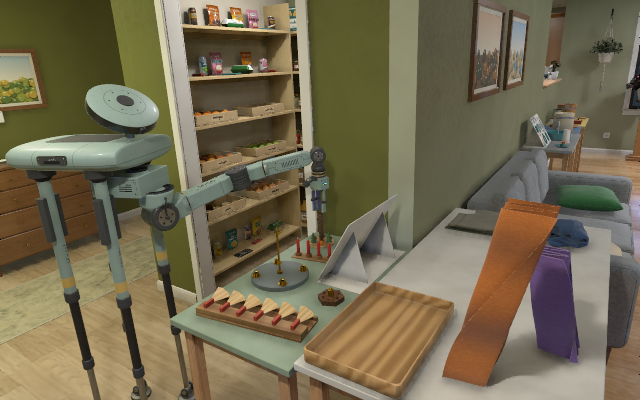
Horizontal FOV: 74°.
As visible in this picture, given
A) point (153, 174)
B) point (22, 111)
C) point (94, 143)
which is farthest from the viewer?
point (22, 111)

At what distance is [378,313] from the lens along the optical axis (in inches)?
54.78

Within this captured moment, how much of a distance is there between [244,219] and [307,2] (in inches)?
87.50

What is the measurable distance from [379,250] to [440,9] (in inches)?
41.88

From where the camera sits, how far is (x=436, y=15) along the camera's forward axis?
179.4 centimetres

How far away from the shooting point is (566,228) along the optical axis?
1.782 m

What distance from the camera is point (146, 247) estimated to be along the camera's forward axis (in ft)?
13.110

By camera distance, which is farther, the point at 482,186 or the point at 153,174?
the point at 482,186

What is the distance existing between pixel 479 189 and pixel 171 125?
6.684 ft

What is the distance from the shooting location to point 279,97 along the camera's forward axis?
147.40 inches

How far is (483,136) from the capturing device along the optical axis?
277.0 centimetres

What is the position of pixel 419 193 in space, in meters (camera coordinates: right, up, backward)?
(0.445, 0.029, -1.911)

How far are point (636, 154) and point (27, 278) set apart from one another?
307.36 inches

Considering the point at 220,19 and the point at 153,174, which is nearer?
the point at 153,174

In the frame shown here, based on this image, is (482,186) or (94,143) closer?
(94,143)

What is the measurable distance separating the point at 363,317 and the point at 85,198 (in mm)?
3541

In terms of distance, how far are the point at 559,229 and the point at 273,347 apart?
1.337 m

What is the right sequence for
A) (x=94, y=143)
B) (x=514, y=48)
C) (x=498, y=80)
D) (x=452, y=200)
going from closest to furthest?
(x=94, y=143), (x=452, y=200), (x=498, y=80), (x=514, y=48)

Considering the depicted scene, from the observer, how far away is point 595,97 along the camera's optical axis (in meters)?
6.775

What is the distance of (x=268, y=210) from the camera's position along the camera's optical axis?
4006 mm

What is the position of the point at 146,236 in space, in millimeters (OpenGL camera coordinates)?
(-1731, -364, -4266)

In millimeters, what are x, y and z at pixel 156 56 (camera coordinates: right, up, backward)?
(-966, 848, -2527)

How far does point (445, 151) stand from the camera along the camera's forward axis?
2.144 m
